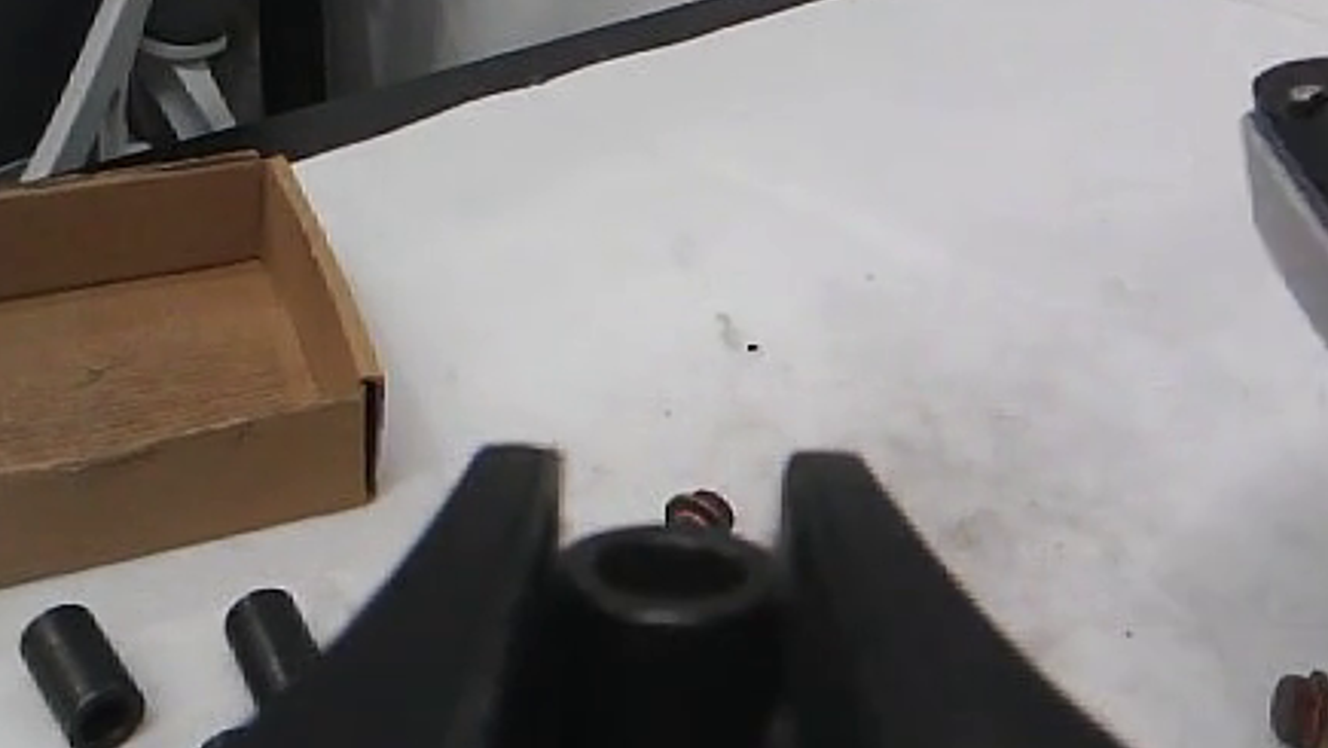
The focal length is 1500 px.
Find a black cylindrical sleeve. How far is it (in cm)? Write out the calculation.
Position in the image: (667, 715)
Endpoints: (553, 739), (775, 741)
Size in the image = √((775 - 553)² + (741 - 739)²) = 222 px
Real size ≈ 1.5 cm
Depth = focal length × real size / size in the image = 1500 × 1.5 / 222 = 10.1 cm
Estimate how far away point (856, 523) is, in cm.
10.2
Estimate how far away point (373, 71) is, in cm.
167.1
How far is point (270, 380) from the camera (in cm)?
47.9
